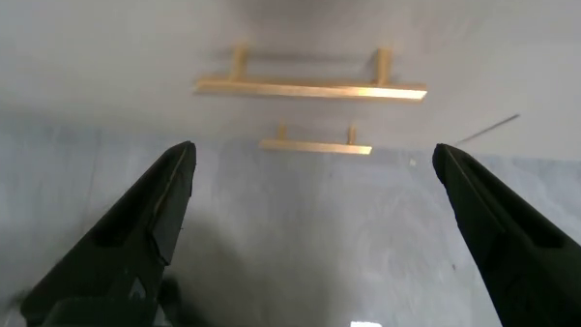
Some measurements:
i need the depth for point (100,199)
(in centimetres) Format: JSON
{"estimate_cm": 65.5}
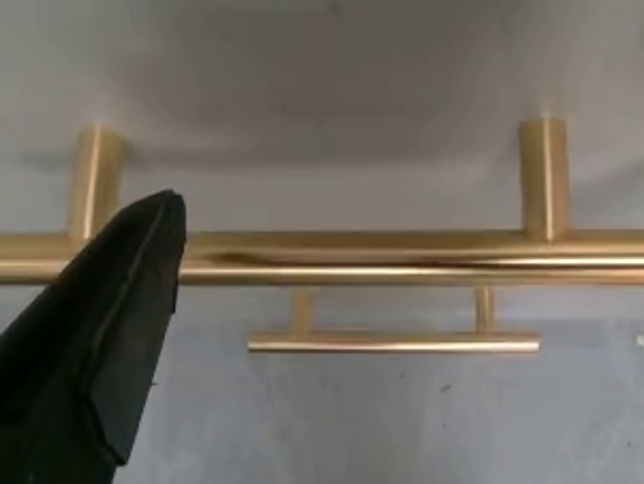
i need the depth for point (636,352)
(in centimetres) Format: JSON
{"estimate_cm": 46.1}
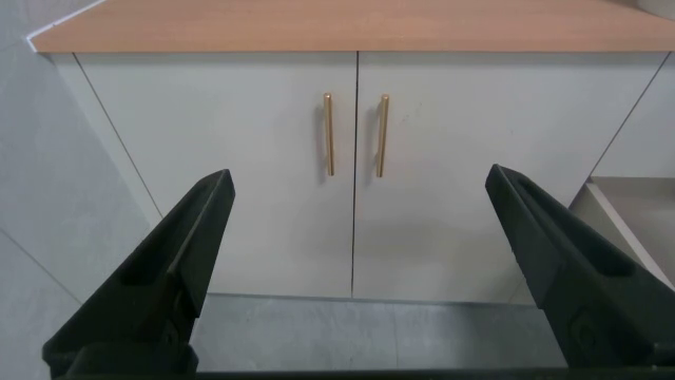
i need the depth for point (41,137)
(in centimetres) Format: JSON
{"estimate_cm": 45.8}
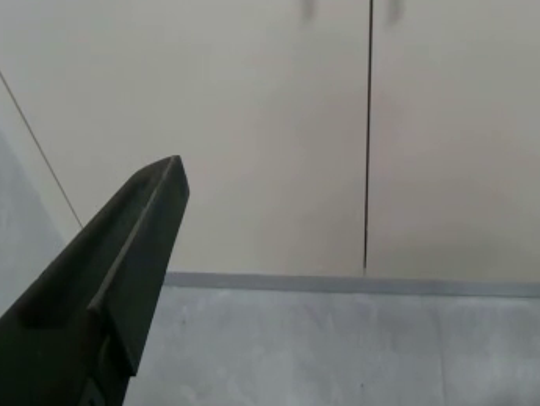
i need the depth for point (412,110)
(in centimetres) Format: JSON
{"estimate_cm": 51.6}
